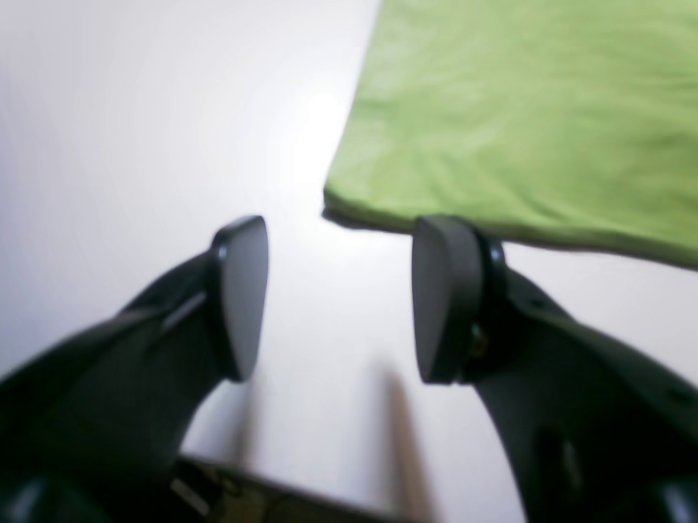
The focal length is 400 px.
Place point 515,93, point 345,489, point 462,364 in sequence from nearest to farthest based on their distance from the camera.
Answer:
1. point 462,364
2. point 345,489
3. point 515,93

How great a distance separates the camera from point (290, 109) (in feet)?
0.645

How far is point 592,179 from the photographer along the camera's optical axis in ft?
0.625

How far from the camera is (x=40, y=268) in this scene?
0.544ft

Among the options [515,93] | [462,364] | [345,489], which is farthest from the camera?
[515,93]

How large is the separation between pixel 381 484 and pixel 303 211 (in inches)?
4.57

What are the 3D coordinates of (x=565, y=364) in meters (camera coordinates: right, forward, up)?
(0.036, 0.065, -0.017)

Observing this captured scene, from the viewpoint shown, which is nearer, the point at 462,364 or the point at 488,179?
the point at 462,364

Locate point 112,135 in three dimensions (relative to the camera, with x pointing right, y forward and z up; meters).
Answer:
(-0.113, 0.187, 0.060)

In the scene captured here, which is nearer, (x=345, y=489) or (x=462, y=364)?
(x=462, y=364)

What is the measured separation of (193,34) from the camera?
20.8 centimetres

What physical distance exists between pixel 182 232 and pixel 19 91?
0.116 meters

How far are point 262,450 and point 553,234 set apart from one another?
0.154 meters

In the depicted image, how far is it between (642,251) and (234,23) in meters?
0.233

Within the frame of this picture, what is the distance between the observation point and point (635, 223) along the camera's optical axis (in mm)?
182

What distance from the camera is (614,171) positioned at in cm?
19.2

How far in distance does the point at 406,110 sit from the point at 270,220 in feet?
0.288

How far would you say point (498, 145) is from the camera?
0.195 meters

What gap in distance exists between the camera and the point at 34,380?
0.173 ft

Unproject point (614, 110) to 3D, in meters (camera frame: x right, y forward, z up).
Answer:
(0.136, 0.204, 0.078)

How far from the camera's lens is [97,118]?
19.0cm

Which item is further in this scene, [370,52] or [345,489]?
[370,52]

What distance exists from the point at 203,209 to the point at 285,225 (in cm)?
3.8
